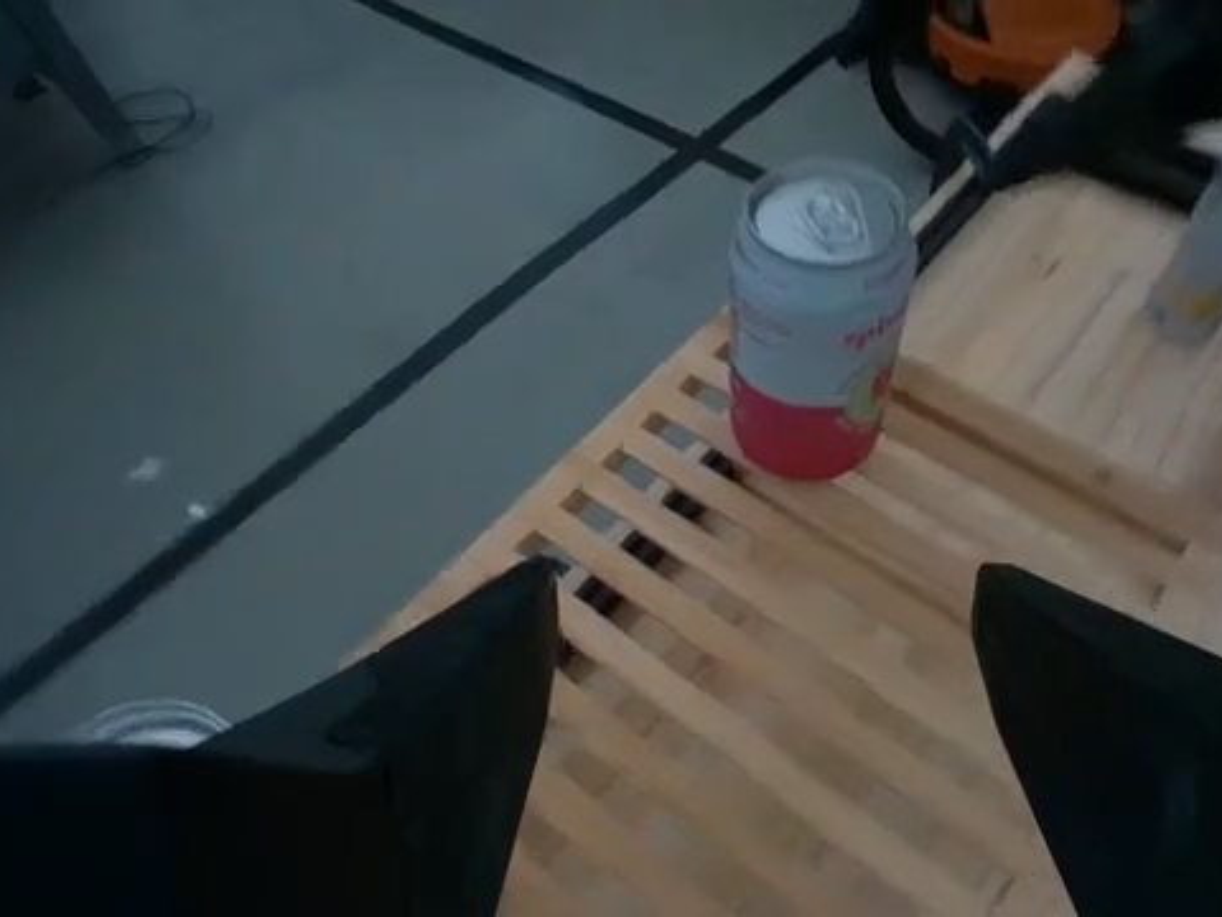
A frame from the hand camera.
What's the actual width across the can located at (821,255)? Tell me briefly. Probably around 2.4 in.
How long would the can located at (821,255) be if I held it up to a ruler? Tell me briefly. 5.1 in end to end.
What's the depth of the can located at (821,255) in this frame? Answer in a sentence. I'd estimate 10.7 in.
